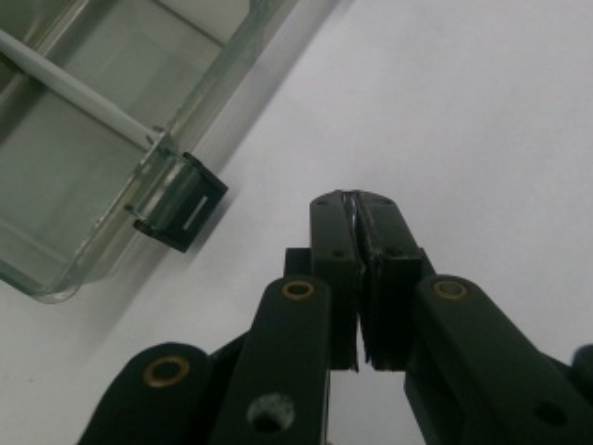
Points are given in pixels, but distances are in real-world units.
Distance (the point at 562,128, the point at 550,228) - 4.4 centimeters
range to the point at 550,228 - 16.7 centimeters
Euclidean the point at 334,109–the point at 169,96 - 6.2 centimeters
distance from camera to the point at 441,177 - 16.2 centimeters
the point at 334,109 depth estimate - 15.8 centimeters
lens-to-point at 169,96 distance - 14.9 centimeters
